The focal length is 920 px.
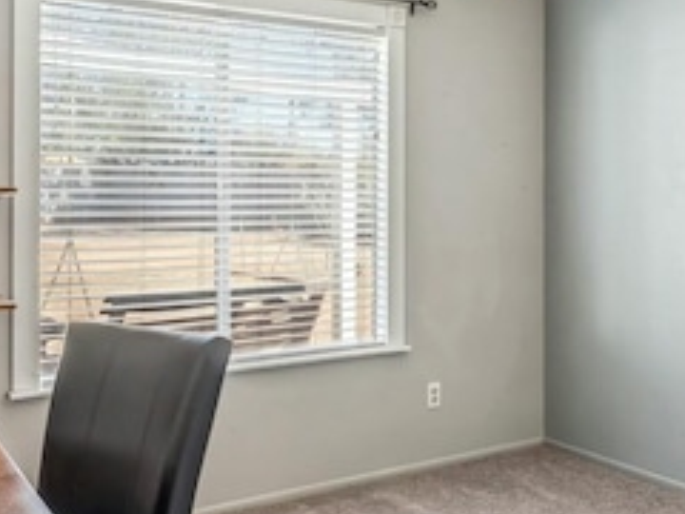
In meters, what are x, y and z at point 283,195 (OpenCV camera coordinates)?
(-0.23, -0.26, 3.80)

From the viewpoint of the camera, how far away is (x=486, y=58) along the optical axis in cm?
419

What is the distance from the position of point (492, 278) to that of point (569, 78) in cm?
102

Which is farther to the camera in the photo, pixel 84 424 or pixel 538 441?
pixel 538 441

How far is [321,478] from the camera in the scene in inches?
154

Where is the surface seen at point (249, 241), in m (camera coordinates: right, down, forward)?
(-0.36, -0.07, 3.73)

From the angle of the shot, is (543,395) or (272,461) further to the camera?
(543,395)

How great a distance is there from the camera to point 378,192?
398 cm

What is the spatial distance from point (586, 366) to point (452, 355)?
64 cm

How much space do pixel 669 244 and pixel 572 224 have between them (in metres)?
0.59

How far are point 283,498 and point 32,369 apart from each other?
3.69ft

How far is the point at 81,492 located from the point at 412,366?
7.23 feet

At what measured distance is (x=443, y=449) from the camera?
4219mm

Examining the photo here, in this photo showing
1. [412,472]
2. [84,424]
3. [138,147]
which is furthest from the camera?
[412,472]

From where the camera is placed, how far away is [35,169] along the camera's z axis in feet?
10.8

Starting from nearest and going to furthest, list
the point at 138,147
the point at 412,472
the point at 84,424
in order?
the point at 84,424 < the point at 138,147 < the point at 412,472

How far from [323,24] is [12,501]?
2.62m

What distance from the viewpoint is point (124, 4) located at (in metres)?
3.41

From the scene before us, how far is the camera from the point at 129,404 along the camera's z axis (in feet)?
6.51

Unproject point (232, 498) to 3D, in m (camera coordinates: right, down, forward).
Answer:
(-0.41, 0.93, 3.72)

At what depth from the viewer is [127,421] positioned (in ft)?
6.48

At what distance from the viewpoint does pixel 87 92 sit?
11.1 feet
